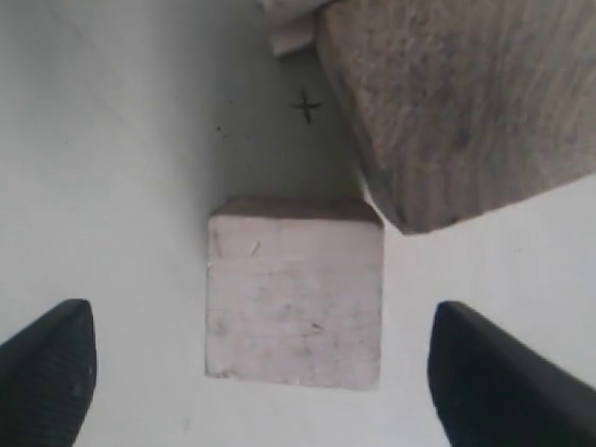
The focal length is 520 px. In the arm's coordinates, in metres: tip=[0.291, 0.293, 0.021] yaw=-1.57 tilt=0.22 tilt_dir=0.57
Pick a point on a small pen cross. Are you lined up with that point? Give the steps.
Small pen cross: at (304, 104)
Where the gripper would land: (268, 339)
Error right in the image ~ 0.005 m
Error up in the image ~ 0.053 m
Image right, in the arm's axes = (cos(yaw), sin(yaw)) = (cos(-1.57), sin(-1.57)) = (0.001, -1.000)
Image up, in the arm's axes = (-sin(yaw), cos(yaw)) = (1.000, 0.001)
Move = error right * image right + error up * image up = 0.005 * (0.001, -1.000) + 0.053 * (1.000, 0.001) = (0.053, -0.005) m
New position = tip + move = (0.291, 0.293) + (0.053, -0.005) = (0.344, 0.288) m
Distance to move = sqrt(0.053**2 + (-0.005)**2) = 0.053 m
Lined up (within 0.02 m)? 0.053 >= 0.02, so no
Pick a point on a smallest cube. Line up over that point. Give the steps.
Smallest cube: at (295, 292)
Where the gripper would land: (268, 339)
Error right in the image ~ 0.005 m
Error up in the image ~ 0.011 m
Image right, in the arm's axes = (cos(yaw), sin(yaw)) = (cos(-1.57), sin(-1.57)) = (0.001, -1.000)
Image up, in the arm's axes = (-sin(yaw), cos(yaw)) = (1.000, 0.001)
Move = error right * image right + error up * image up = 0.005 * (0.001, -1.000) + 0.011 * (1.000, 0.001) = (0.011, -0.005) m
New position = tip + move = (0.291, 0.293) + (0.011, -0.005) = (0.302, 0.288) m
Distance to move = sqrt(0.011**2 + (-0.005)**2) = 0.012 m
Lined up before the move (within 0.02 m)? 0.012 < 0.02, so yes
